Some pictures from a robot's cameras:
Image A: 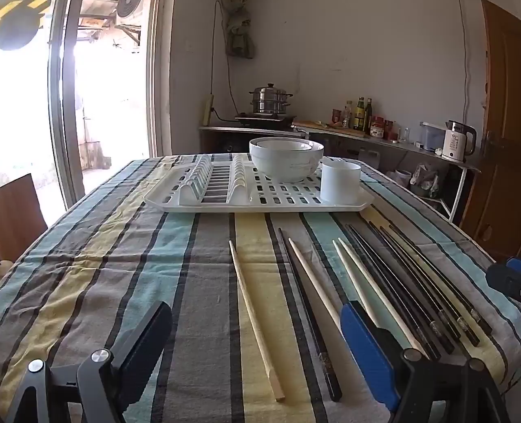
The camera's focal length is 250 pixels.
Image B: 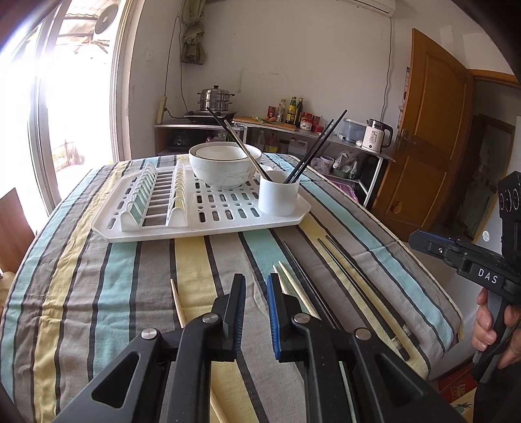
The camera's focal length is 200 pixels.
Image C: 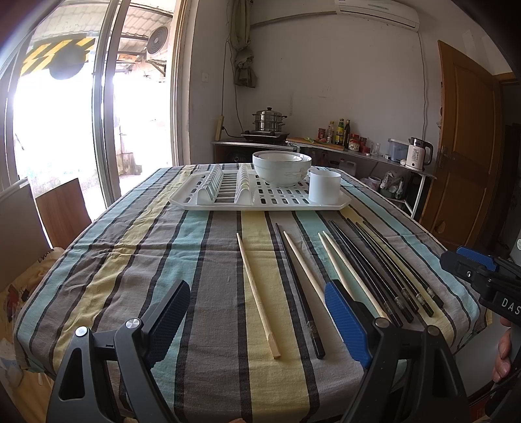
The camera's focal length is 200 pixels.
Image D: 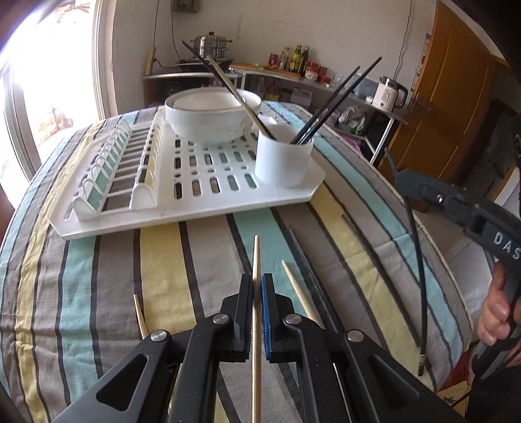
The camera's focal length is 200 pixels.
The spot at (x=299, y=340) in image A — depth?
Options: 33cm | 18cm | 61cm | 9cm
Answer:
18cm
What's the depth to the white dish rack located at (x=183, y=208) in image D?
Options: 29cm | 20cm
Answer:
20cm
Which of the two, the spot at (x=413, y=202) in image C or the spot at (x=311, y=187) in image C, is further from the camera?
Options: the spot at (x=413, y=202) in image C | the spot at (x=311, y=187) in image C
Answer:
the spot at (x=413, y=202) in image C
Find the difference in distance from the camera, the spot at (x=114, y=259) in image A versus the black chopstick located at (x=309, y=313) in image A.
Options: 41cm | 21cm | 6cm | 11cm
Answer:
6cm
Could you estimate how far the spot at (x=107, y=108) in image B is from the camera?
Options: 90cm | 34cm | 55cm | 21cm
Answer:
90cm
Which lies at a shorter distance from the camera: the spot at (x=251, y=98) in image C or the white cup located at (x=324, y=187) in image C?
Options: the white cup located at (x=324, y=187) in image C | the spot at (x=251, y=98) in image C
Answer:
the white cup located at (x=324, y=187) in image C
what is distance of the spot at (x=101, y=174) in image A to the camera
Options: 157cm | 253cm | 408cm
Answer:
253cm
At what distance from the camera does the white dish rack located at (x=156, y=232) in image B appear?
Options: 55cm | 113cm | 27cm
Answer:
27cm
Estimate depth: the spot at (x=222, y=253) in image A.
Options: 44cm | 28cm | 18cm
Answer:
28cm
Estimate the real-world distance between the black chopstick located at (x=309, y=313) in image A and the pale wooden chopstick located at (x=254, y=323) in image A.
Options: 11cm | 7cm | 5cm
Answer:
5cm
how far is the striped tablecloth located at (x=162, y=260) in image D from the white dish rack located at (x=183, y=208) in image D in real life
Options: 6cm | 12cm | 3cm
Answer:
6cm
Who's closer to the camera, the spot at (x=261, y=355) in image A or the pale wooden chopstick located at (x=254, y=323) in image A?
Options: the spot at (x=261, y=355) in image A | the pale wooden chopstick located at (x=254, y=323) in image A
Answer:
the spot at (x=261, y=355) in image A
